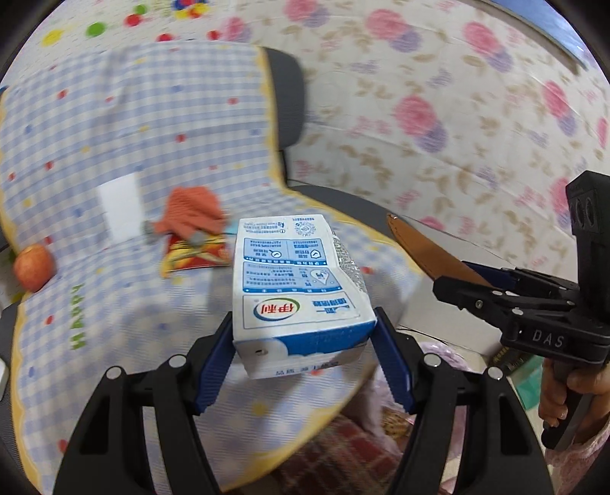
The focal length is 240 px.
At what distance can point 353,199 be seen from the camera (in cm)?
47.4

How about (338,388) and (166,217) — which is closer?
(338,388)

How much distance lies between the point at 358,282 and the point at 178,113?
40.1 centimetres

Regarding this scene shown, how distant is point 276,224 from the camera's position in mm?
164

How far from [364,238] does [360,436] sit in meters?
0.292

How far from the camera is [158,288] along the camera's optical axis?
0.216 metres

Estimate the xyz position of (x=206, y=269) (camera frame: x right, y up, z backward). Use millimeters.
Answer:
(-110, -13, -248)

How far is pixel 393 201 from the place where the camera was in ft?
1.971

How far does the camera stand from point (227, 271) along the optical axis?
9.99 inches

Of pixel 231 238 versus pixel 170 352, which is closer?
pixel 170 352

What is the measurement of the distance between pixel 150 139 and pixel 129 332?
0.309 meters

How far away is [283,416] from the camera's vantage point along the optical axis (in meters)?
0.173

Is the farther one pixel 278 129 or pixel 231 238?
pixel 278 129

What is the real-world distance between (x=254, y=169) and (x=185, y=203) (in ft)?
0.656

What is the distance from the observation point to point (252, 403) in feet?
0.540

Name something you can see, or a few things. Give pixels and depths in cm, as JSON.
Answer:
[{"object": "checked cloth", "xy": [126, 126], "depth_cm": 24.9}, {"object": "white block", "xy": [120, 208], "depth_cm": 27.1}, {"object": "milk carton", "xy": [301, 289], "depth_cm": 11.7}]

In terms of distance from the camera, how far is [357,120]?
0.527 metres

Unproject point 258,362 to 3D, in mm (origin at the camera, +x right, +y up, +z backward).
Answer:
(-21, -50, -101)
